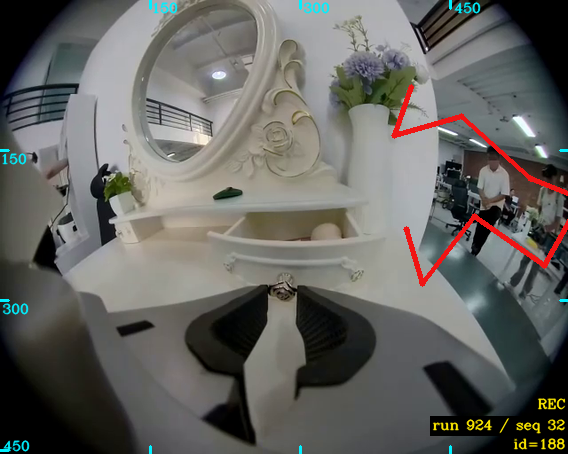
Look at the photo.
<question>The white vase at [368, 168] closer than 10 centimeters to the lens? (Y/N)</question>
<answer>N</answer>
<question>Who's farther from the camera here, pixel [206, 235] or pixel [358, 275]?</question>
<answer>pixel [206, 235]</answer>
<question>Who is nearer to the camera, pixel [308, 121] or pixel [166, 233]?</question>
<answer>pixel [308, 121]</answer>
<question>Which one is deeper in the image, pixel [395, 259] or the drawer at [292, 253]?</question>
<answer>pixel [395, 259]</answer>
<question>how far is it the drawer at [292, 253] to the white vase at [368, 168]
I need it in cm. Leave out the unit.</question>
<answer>21.2</answer>
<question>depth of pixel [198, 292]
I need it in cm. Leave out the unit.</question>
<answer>15.7</answer>
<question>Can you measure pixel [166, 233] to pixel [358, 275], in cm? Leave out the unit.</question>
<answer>48.1</answer>
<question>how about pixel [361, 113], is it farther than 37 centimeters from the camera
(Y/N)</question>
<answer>N</answer>
